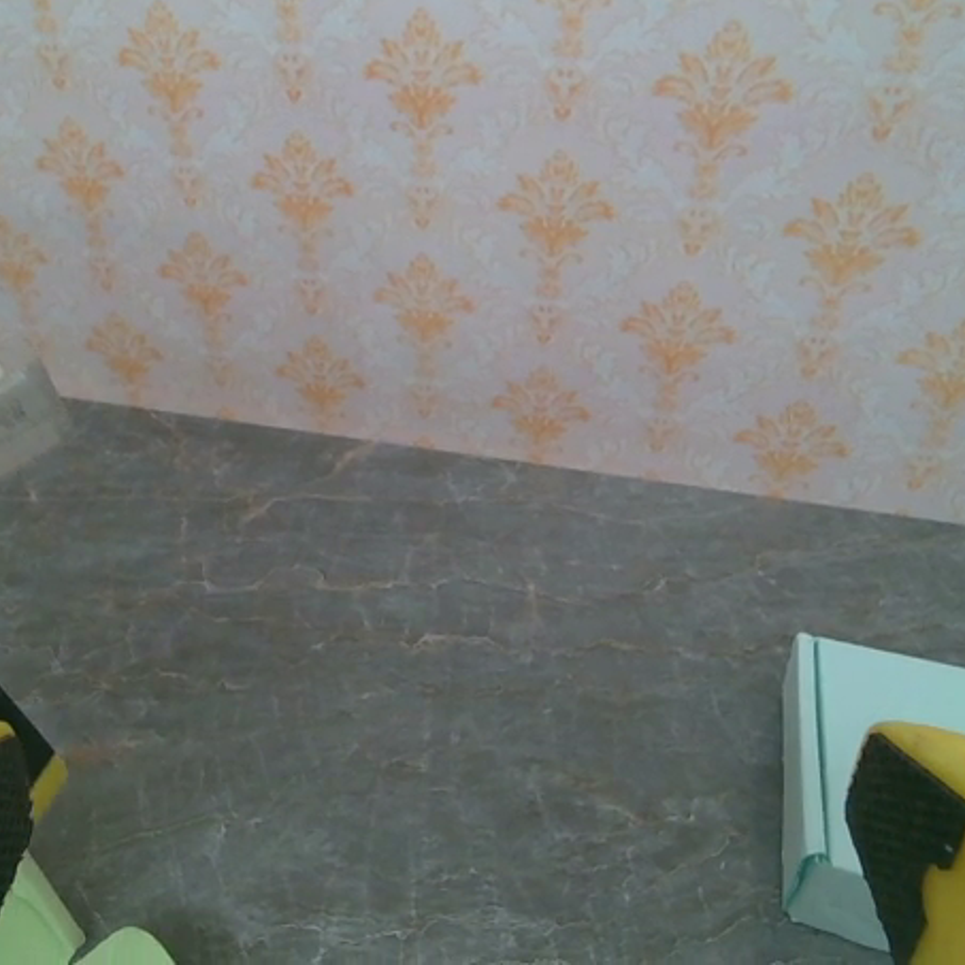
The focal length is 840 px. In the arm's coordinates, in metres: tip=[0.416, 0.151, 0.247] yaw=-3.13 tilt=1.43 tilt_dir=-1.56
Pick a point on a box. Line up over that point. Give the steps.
Box: pixel (844, 689)
Going straight down, the gripper lands: below the picture
Offset right in the picture ≈ 0.159 m
Offset up in the picture ≈ 0.158 m
Picture right, in the arm's axes = (cos(yaw), sin(yaw)) = (cos(-3.13), sin(-3.13)) = (-1.000, -0.012)
Picture up, in the arm's axes = (-sin(yaw), cos(yaw)) = (0.012, -1.000)
Move = offset right × picture right + offset up × picture up = 0.159 × (-1.000, -0.012) + 0.158 × (0.012, -1.000) = (-0.157, -0.160) m
Target = tip + move = (0.416, 0.151) + (-0.157, -0.160) = (0.259, -0.009) m
Distance to move = √((-0.157)² + (-0.160)²) = 0.224 m
Lined up before moving (within 0.02 m)? 0.224 ≥ 0.02, so no
